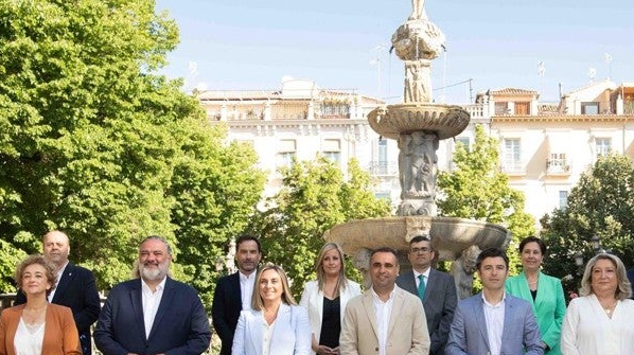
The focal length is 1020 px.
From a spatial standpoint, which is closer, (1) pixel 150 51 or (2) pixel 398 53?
(2) pixel 398 53

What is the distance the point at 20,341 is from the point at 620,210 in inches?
1775

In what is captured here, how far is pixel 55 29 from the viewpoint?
2339 centimetres

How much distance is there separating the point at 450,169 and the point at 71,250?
4027 centimetres

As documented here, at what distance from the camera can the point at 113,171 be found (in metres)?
27.3

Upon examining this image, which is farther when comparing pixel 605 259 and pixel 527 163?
pixel 527 163

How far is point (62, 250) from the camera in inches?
348

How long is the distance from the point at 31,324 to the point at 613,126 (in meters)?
65.9

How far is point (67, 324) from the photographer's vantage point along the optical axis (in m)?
7.53

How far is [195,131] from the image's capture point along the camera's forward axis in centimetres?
4153

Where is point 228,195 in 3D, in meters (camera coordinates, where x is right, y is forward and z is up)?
(-3.75, 43.72, -0.79)

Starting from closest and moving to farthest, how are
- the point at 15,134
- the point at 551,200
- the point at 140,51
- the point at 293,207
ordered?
1. the point at 15,134
2. the point at 140,51
3. the point at 293,207
4. the point at 551,200

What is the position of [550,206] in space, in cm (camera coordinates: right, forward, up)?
(1574, 6760, -191)

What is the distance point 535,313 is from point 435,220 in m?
5.09

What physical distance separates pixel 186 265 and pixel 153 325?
3369cm

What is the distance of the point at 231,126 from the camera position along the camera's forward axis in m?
71.7

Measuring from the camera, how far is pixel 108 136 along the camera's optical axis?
28.4 m

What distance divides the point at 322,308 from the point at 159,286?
1614 mm

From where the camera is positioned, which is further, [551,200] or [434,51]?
[551,200]

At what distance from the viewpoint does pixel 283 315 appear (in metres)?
7.44

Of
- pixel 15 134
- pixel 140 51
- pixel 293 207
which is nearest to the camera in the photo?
pixel 15 134

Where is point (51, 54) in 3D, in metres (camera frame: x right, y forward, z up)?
(-5.93, 23.44, 2.74)

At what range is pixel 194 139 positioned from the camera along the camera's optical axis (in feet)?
136
